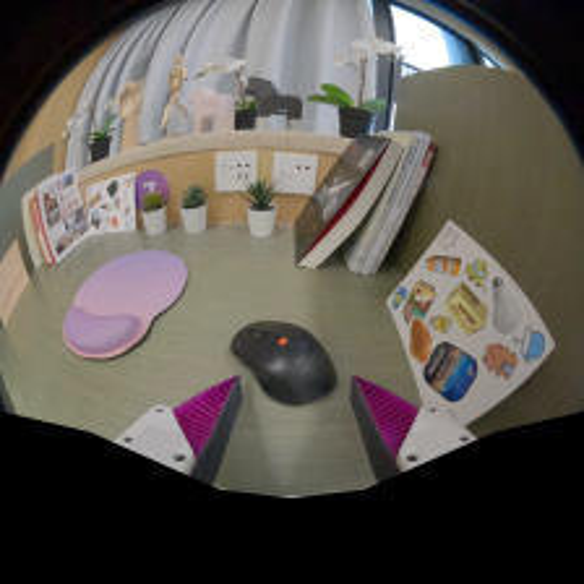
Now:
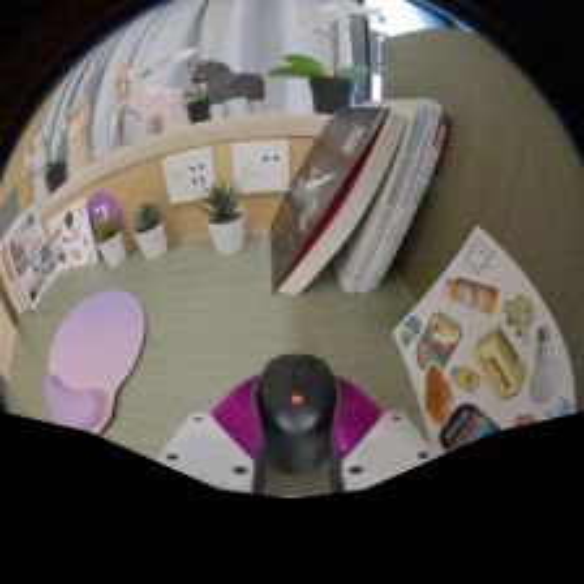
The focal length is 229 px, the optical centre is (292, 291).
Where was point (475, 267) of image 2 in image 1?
[446, 246]
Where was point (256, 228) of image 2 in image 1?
[284, 222]
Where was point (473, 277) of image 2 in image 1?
[444, 253]
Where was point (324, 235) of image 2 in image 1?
[337, 225]
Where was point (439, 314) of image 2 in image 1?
[420, 281]
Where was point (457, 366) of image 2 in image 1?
[434, 315]
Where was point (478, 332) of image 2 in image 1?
[448, 289]
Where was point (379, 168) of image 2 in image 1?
[381, 178]
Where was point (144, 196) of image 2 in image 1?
[193, 180]
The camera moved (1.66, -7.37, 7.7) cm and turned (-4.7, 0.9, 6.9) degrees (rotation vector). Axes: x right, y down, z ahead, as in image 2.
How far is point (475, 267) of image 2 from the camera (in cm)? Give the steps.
Same point in image 1: (446, 246)
Lens distortion: too large to triangulate
Depth by eye ~ 14.8 cm
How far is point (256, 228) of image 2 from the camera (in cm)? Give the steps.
Same point in image 1: (284, 222)
Lens distortion: small
Corrected for the turn = (284, 222) rotated by (4.7, -0.9, -6.9) degrees = (270, 203)
Parallax in y = 203 - 228 = -25 px
Pixels from centre = 203 - 291 = -88 px
Depth = (focal length * move down - pixels from centre * move ahead) / parallax = (229 * (-7.37) - (-88) * 7.7) / (-25) = (-1687.73 - (-677.6)) / (-25) = -1010.13 / (-25) = 40.4 cm
